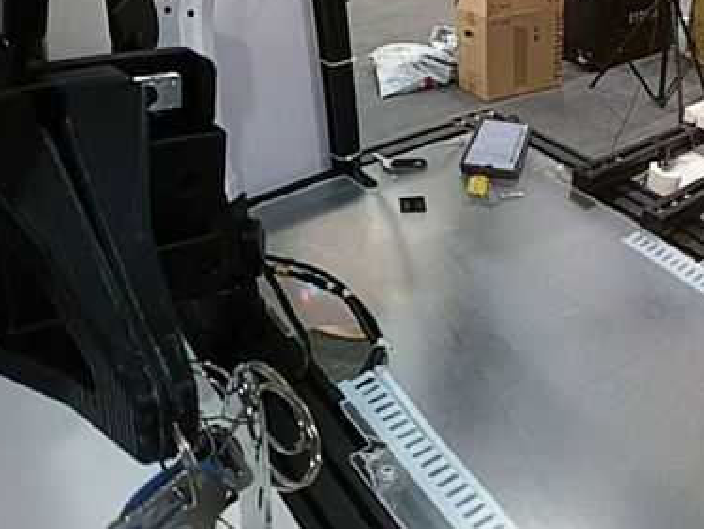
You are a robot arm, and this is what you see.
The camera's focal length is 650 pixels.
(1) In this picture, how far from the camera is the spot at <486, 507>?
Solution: About 17.1 inches.
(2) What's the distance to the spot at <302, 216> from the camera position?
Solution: About 30.3 inches.
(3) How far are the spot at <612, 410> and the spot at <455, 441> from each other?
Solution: About 5.3 inches.
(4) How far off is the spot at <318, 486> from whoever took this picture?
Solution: About 18.1 inches.
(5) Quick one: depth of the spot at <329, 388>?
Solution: About 21.3 inches.
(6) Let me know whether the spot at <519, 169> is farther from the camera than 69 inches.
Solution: No.
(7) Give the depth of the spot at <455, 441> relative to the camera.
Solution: About 19.1 inches.
